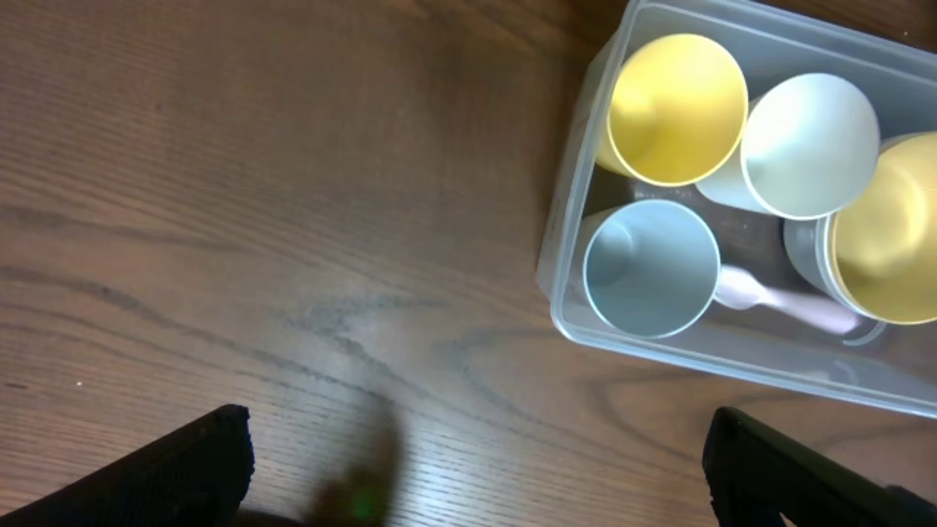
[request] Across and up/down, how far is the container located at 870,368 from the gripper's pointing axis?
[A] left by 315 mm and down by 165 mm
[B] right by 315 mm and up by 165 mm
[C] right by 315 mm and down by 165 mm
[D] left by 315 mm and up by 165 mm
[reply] [C]
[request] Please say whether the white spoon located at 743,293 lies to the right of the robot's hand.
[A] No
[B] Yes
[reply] [B]
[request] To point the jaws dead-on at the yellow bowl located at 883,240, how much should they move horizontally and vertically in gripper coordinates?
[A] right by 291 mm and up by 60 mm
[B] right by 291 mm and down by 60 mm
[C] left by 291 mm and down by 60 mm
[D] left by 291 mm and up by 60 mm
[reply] [B]
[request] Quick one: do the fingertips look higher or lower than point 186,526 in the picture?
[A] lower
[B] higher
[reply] [B]
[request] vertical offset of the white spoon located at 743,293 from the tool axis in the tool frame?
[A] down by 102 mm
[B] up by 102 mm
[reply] [A]
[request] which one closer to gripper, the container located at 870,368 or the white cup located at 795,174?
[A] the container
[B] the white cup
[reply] [B]
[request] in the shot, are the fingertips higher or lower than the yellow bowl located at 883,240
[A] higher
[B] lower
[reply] [B]
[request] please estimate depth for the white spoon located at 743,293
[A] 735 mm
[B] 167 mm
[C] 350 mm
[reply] [C]
